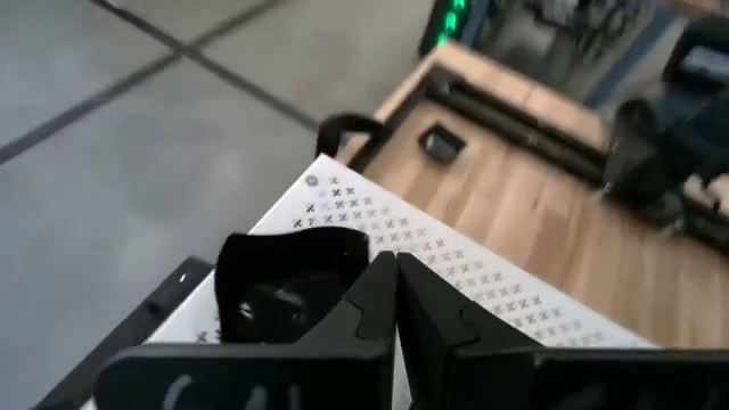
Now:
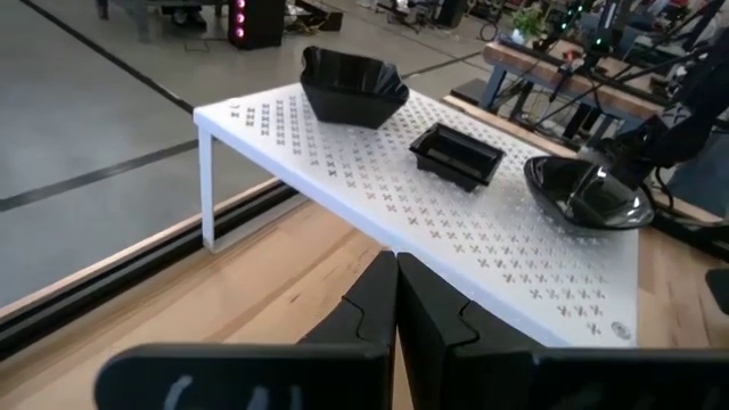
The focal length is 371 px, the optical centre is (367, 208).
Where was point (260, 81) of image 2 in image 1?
out of view
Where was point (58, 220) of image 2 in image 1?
[29, 187]
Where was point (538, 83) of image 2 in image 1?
out of view
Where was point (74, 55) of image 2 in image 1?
out of view
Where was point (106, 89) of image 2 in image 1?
out of view
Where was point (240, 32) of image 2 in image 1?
out of view
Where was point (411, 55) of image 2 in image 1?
out of view
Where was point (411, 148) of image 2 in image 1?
out of view
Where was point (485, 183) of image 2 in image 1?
out of view
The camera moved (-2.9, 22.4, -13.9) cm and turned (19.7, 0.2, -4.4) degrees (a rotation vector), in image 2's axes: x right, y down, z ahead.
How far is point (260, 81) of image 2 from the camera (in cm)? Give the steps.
In image 1: out of view, so can't triangulate
Depth by eye ≈ 272.6 cm
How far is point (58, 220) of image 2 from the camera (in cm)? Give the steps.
In image 1: (29, 187)
Lens distortion: small
With the camera's turn undone = (29, 187) rotated by (-19.7, -0.2, 4.4) degrees = (15, 290)
Shift in y = 290 − 220 = 70 px
Pixels from centre = 290 − 208 = 82 px
Depth = (focal length × move down − pixels from centre × move ahead) ÷ shift = (371 × 22.4 − 82 × (-13.9)) ÷ 70 = (8310.4 − (-1139.8)) ÷ 70 = 9450.2 ÷ 70 = 135.0 cm
